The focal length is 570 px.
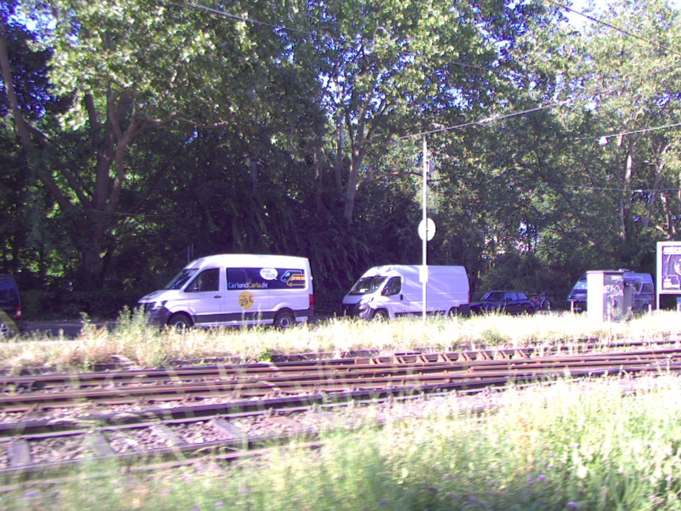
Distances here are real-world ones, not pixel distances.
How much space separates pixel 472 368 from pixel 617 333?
30.5ft

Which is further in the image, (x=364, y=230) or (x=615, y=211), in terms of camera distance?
(x=615, y=211)

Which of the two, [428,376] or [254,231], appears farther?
[254,231]

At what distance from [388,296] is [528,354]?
10.6 metres

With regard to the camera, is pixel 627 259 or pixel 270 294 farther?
pixel 627 259

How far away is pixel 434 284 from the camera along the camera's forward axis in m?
23.9

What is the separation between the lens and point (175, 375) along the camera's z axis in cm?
898

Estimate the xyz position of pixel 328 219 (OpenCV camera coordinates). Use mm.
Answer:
(-612, -1695, 28854)

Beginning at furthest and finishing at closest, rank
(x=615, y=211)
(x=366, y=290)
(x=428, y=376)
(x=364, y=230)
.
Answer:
(x=615, y=211) → (x=364, y=230) → (x=366, y=290) → (x=428, y=376)

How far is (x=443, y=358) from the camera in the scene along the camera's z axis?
39.1ft

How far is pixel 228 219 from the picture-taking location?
2629cm

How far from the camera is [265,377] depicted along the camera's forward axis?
861cm

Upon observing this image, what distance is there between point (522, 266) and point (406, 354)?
33.8 metres

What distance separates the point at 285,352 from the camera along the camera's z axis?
11429mm

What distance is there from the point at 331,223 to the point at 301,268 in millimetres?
8882

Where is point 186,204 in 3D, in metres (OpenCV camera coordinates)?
(-6.25, -1.98, 23.34)

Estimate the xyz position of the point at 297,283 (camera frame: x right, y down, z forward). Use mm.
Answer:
(-1515, 954, 19988)

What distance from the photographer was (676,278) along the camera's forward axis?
22962 mm

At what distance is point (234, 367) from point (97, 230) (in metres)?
16.0

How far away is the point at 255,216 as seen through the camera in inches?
1058

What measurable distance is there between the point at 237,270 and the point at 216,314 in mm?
1574

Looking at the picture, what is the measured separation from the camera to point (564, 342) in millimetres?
14715

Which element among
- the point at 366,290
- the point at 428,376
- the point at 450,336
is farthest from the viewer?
the point at 366,290
